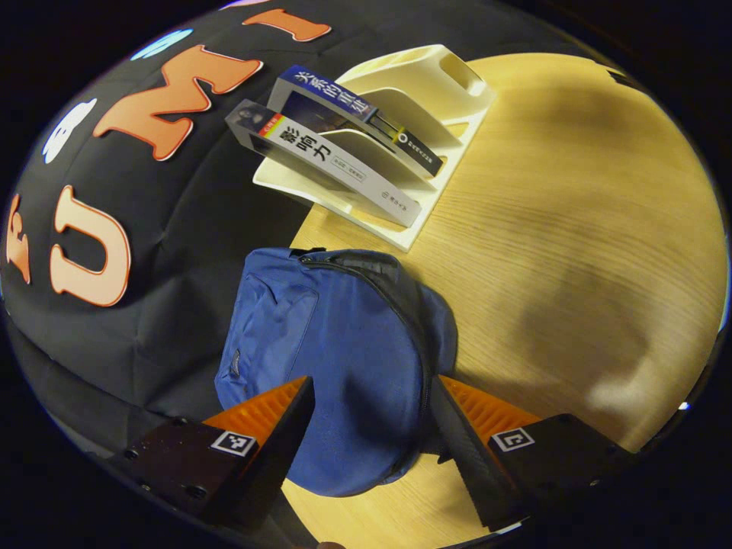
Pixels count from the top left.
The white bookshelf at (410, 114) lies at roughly 24 centimetres from the camera.
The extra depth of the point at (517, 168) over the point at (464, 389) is 9 centimetres.
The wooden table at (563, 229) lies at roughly 15 centimetres from the camera.
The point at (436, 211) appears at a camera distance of 28 centimetres.
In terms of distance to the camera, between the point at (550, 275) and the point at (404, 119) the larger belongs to the point at (404, 119).
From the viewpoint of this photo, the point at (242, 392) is 30 centimetres away.
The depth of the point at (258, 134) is 18 centimetres.
